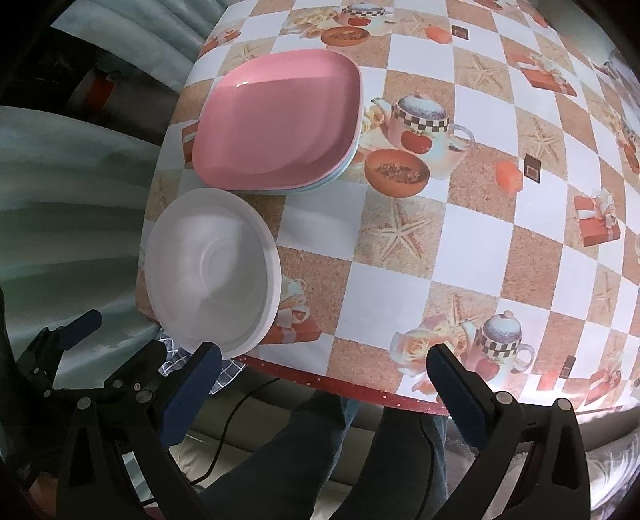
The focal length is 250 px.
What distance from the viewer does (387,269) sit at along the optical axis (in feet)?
0.66

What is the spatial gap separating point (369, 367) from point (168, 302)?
189 millimetres

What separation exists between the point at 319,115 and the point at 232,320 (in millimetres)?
199

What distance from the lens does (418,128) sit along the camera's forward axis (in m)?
0.18

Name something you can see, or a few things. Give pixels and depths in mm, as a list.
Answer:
- pink plate [279, 119]: 200 mm
- table [440, 223]: 187 mm

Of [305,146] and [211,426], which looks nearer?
[305,146]

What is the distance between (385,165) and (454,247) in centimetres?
9.1

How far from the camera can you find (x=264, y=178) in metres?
0.19

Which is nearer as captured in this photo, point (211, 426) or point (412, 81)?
point (412, 81)

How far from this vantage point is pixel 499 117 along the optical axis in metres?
0.16

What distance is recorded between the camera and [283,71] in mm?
176

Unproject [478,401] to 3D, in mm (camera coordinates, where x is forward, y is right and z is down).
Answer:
(63, 53, 44)

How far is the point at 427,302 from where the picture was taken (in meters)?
0.19

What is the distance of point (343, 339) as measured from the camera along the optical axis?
211 millimetres

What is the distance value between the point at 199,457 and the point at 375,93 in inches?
36.29

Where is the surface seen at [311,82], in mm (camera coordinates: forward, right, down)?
(187, -11, -184)

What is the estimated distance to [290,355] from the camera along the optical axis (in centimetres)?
22.2
